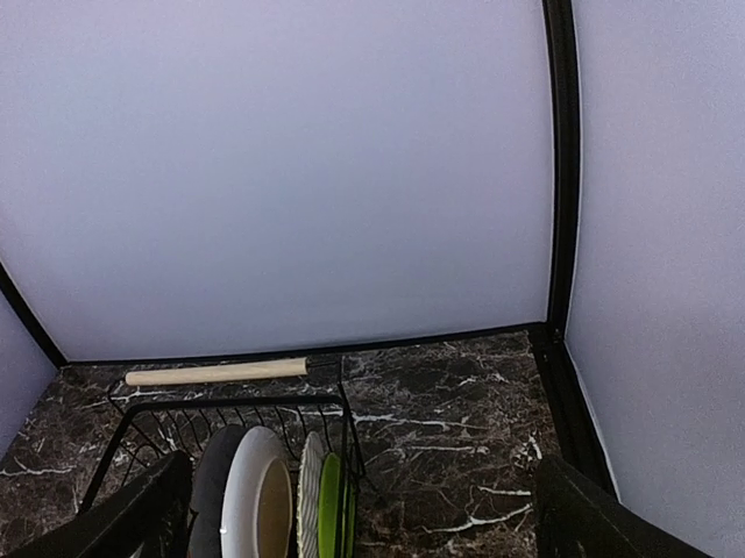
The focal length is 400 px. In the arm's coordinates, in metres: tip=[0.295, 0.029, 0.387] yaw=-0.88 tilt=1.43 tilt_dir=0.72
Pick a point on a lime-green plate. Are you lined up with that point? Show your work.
Lime-green plate: pixel (334, 509)
Where the gripper would land if lowered straight down: below the image
Error right in the image ≈ -0.078 m
Error up in the image ≈ 0.103 m
Image right, in the arm's axes = (cos(yaw), sin(yaw)) = (cos(-0.88), sin(-0.88)) = (0.637, -0.771)
Image up, in the arm's axes = (-sin(yaw), cos(yaw)) = (0.771, 0.637)
Move = error right · image right + error up · image up = -0.078 · (0.637, -0.771) + 0.103 · (0.771, 0.637) = (0.030, 0.126) m
New position = tip + move = (0.295, 0.029) + (0.030, 0.126) = (0.325, 0.155) m
Distance to move = √(0.030² + 0.126²) = 0.130 m
Lined up (within 0.02 m)? 0.130 ≥ 0.02, so no
